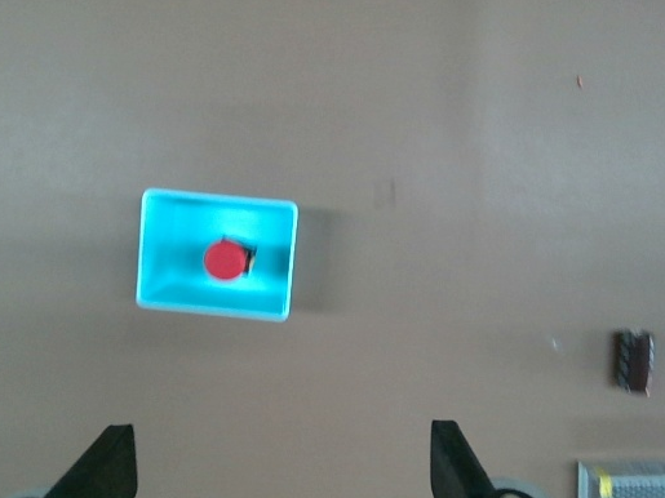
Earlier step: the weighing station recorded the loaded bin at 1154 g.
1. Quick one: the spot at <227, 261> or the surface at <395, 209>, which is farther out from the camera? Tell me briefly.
I'd go with the surface at <395, 209>.
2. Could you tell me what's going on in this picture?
A robot gripper looks down on a plain greyish-brown surface where a bright blue bin holds a round red object, with a couple of other items over to the right.
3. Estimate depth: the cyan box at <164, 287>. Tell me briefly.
The camera is 503 mm from the cyan box at <164, 287>.
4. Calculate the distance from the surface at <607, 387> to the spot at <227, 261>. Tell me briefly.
Looks like 424 mm.
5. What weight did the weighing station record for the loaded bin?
The weighing station recorded 1154 g for the loaded bin.
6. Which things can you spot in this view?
I can see a bright blue bin with a round red object in it, a small dark object on the right, a partly visible item with a yellow stripe in the lower right corner, and two black gripper fingers.
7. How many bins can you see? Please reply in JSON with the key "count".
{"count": 1}
